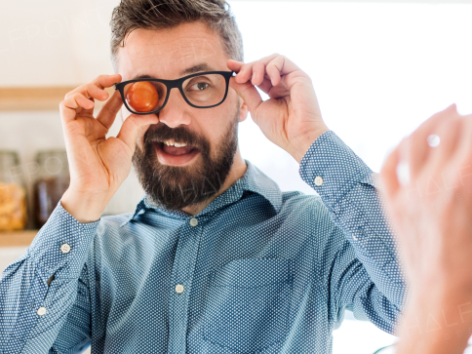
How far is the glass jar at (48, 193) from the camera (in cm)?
258.0
